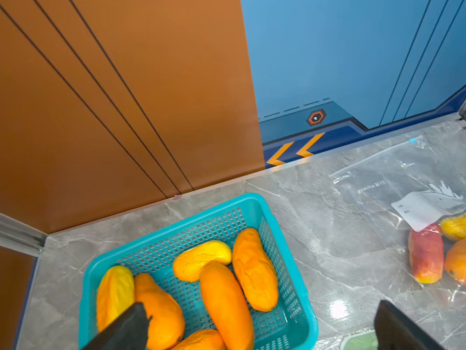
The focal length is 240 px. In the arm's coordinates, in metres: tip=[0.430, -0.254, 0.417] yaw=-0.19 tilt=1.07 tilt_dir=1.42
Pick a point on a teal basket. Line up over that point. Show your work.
Teal basket: at (284, 328)
Spot straight below the gripper: (279, 343)
Error right in the picture ≈ 0.010 m
Error up in the picture ≈ 0.022 m
Picture right, in the arm's axes = (cos(yaw), sin(yaw)) = (cos(-0.19), sin(-0.19)) = (0.982, -0.189)
Picture up, in the arm's axes = (-sin(yaw), cos(yaw)) = (0.189, 0.982)
Move = error right × picture right + error up × picture up = 0.010 × (0.982, -0.189) + 0.022 × (0.189, 0.982) = (0.014, 0.020) m
Target = tip + move = (0.430, -0.254) + (0.014, 0.020) = (0.444, -0.234) m
Distance to move = √(0.014² + 0.020²) = 0.024 m
Lined up before the move (within 0.02 m)? 0.024 ≥ 0.02, so no
